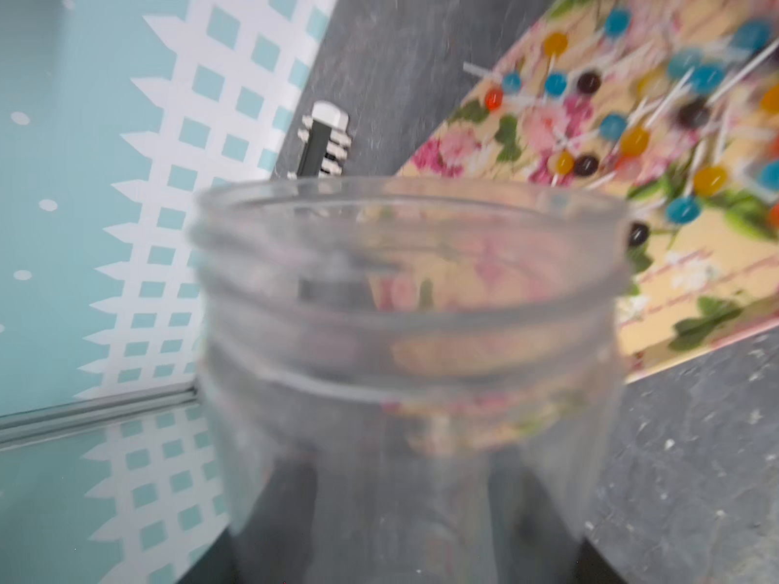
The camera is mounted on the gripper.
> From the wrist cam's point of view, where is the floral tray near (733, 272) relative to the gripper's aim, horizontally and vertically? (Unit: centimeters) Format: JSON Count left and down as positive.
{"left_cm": -17, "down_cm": -2}
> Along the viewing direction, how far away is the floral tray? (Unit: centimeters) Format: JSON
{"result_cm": 17}
